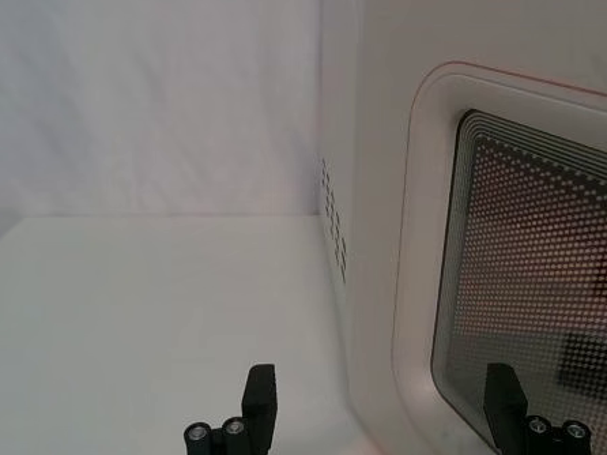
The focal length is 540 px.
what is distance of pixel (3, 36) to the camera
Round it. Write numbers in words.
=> fifty centimetres
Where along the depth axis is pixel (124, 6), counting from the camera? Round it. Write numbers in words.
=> forty-nine centimetres
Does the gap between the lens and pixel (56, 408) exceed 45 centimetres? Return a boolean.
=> false
